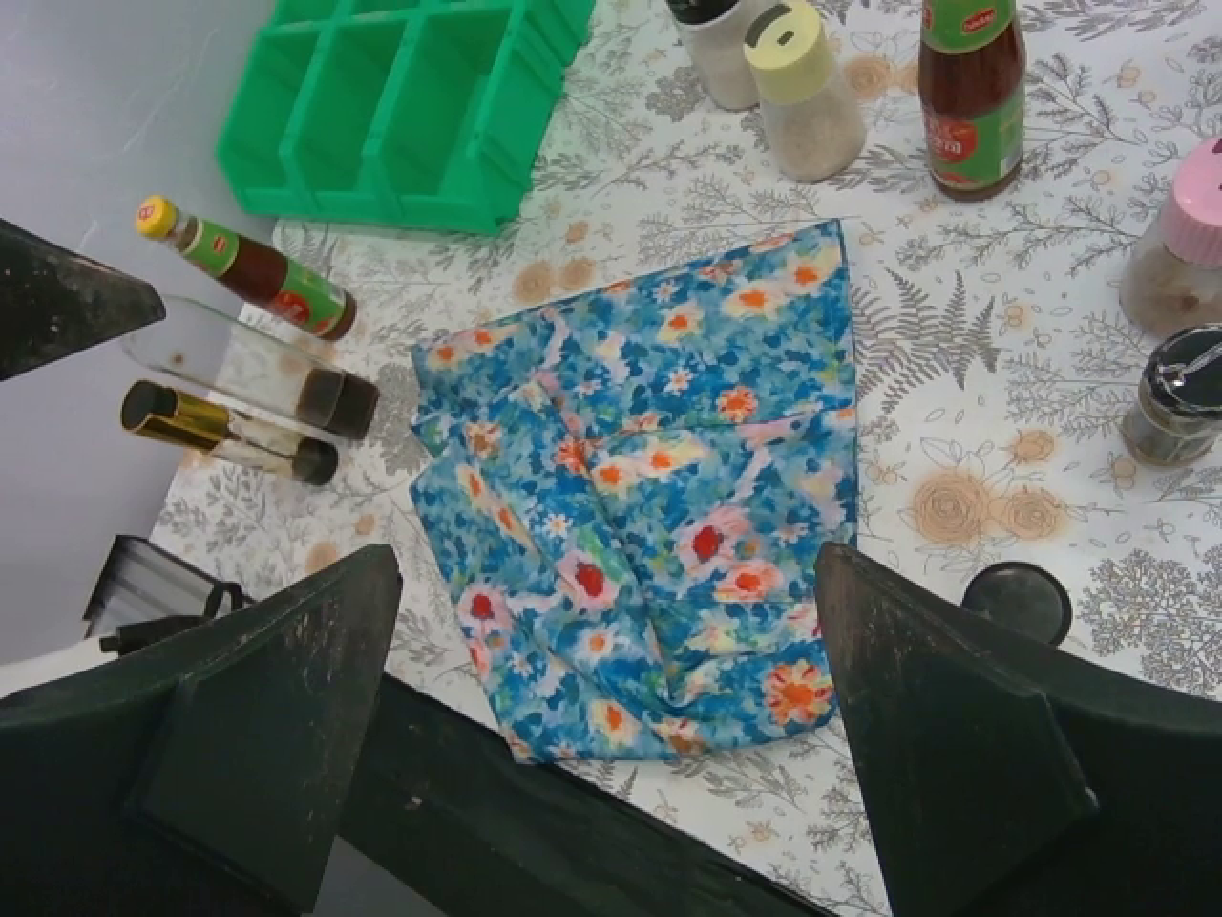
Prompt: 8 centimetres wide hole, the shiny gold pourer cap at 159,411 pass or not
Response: yep

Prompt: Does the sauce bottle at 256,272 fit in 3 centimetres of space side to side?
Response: nope

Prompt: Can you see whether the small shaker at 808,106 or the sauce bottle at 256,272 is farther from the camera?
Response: the sauce bottle

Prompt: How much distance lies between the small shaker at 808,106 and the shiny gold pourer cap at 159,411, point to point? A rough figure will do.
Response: 49 centimetres

